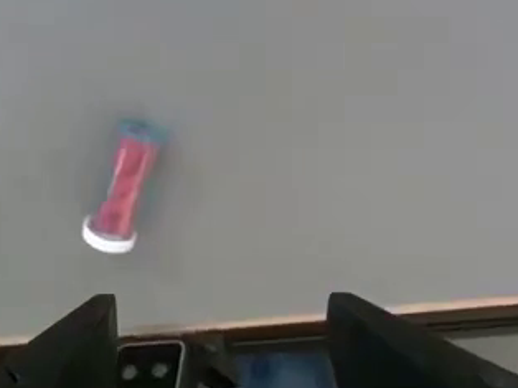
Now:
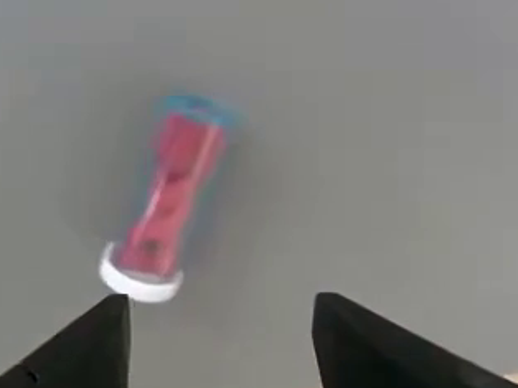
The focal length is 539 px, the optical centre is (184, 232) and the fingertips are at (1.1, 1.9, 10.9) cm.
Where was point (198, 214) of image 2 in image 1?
[145, 195]
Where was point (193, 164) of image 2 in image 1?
[138, 165]
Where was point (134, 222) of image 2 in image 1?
[101, 200]
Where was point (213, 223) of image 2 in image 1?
[157, 201]
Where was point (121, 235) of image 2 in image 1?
[93, 207]
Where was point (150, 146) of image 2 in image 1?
[111, 152]
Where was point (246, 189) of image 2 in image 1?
[176, 179]
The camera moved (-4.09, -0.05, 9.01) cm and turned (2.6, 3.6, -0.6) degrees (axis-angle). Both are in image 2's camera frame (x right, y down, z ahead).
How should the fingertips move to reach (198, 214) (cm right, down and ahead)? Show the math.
In image 1: (145, 195)
Lens distortion: small
With the camera's turn undone = (145, 195) rotated by (-2.6, -3.6, 0.6) degrees = (111, 219)
Shift in x = 111 - 198 = -87 px
Pixels from centre = 111 - 184 = -73 px
Depth = (focal length × move right - pixels from centre × move ahead) / shift = (539 × (-4.09) - (-73) × 9.01) / (-87) = (-2204.51 - (-657.73)) / (-87) = -1546.78 / (-87) = 17.8 cm
Right of the camera = (x - centre x) × depth / focal length = (198 - 184) × 17.8 / 539 = 0.5 cm
Down from the camera = (y - centre y) × depth / focal length = (214 - 232) × 17.8 / 539 = -0.6 cm
Offset = (right, down, depth) - fingertips = (0.5, -0.6, 17.8) - (1.1, 1.9, 10.9) = (-0.6, -2.5, 6.9) cm
Between the fingers? no
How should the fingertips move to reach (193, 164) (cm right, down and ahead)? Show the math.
In image 1: (138, 165)
Lens distortion: small
With the camera's turn undone = (138, 165) rotated by (-2.6, -3.6, 0.6) degrees = (105, 189)
Shift in x = 105 - 193 = -88 px
Pixels from centre = 105 - 184 = -79 px
Depth = (focal length × move right - pixels from centre × move ahead) / shift = (539 × (-4.09) - (-79) × 9.01) / (-88) = (-2204.51 - (-711.79)) / (-88) = -1492.72 / (-88) = 17.0 cm
Right of the camera = (x - centre x) × depth / focal length = (193 - 184) × 17.0 / 539 = 0.3 cm
Down from the camera = (y - centre y) × depth / focal length = (164 - 232) × 17.0 / 539 = -2.1 cm
Offset = (right, down, depth) - fingertips = (0.3, -2.1, 17.0) - (1.1, 1.9, 10.9) = (-0.8, -4.0, 6.1) cm
Between the fingers? no
